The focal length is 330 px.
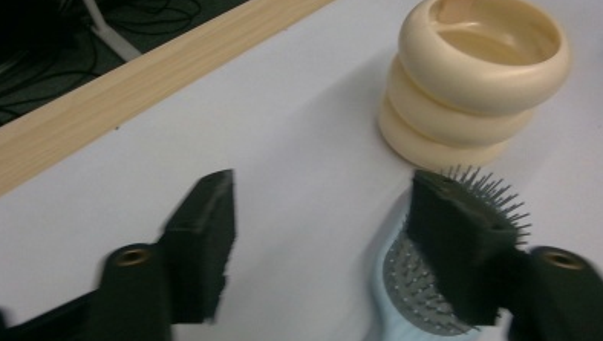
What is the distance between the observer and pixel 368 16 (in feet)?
1.235

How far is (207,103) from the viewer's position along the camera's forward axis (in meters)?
0.296

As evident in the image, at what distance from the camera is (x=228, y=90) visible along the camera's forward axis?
30.6cm

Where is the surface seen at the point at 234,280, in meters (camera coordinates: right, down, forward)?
(-0.044, 0.072, 0.215)

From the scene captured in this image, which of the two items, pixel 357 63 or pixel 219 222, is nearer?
pixel 219 222

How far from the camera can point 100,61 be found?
1.326 metres

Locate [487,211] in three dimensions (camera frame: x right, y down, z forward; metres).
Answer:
(0.043, 0.010, 0.077)

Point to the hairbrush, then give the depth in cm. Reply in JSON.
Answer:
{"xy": [420, 294], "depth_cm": 18.9}

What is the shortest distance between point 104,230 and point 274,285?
0.415 ft

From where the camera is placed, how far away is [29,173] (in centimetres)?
27.6

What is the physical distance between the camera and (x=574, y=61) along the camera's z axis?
344 mm

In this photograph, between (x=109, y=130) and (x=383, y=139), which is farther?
(x=109, y=130)

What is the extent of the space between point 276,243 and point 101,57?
4.803 ft

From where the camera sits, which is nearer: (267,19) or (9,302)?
(9,302)

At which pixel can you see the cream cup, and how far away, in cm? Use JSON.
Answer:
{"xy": [472, 81], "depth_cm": 19.0}

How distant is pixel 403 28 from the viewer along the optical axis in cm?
21.7

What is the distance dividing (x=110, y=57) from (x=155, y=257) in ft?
5.118

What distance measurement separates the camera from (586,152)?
282 mm

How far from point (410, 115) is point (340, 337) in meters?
0.151
